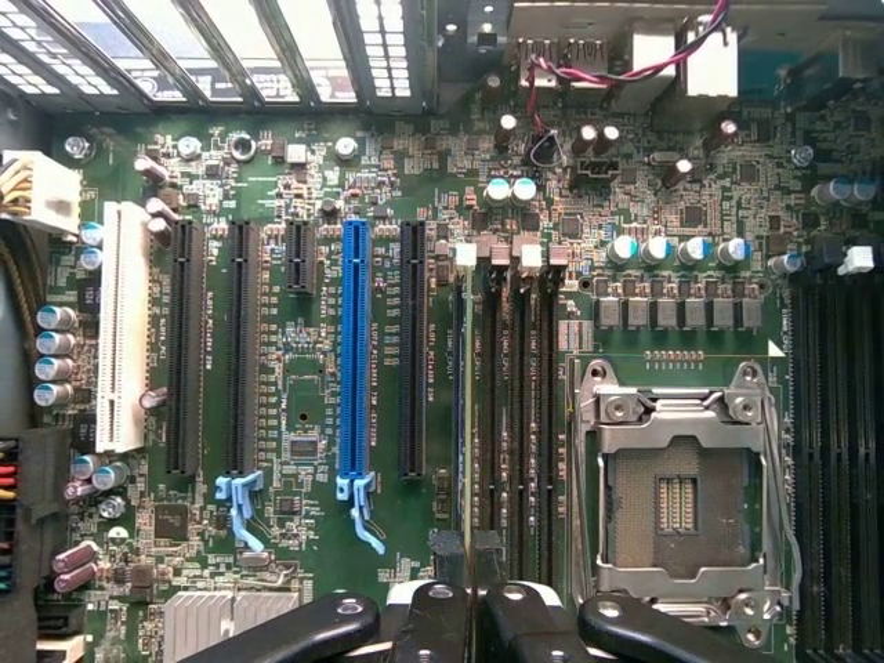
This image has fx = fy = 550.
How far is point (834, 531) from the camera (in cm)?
19.6
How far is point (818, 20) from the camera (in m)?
0.177
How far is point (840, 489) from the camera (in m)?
0.197
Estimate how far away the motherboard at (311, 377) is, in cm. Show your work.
Real size ≈ 27.1 cm
Edge pixels: (50, 379), (790, 376)
Size in pixels = √((790 - 50)² + (379 - 376)²) = 740 px
Depth = focal length · real size / size in pixels = 550 · 27.1 / 740 = 20.1 cm
